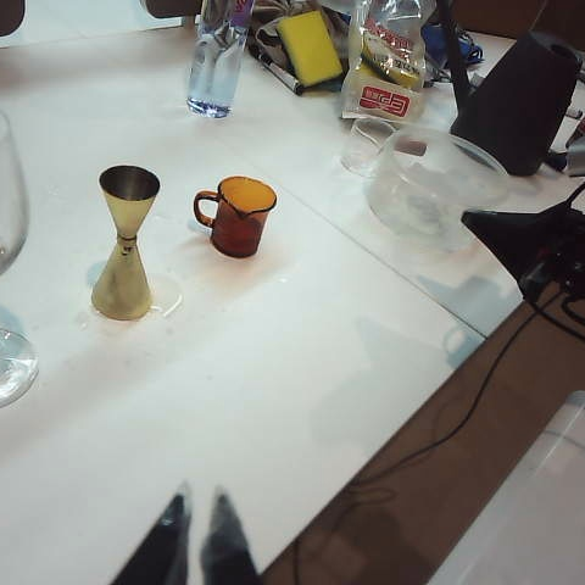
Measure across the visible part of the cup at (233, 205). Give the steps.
Physical span: about 7.6 cm
Edges: (216, 248), (245, 176)
Span in the image = sqrt((245 - 216)^2 + (248 - 176)^2) = 78 px
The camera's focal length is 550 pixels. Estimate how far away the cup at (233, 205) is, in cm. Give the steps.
Distance from the camera = focal length * physical span / span in the image = 550 * 7.6 / 78 = 53.6 cm
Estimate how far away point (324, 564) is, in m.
1.085
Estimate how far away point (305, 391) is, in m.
0.460
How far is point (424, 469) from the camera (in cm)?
129.0
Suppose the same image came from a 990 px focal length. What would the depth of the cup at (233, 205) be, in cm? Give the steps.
Distance from the camera = focal length * physical span / span in the image = 990 * 7.6 / 78 = 96.5 cm
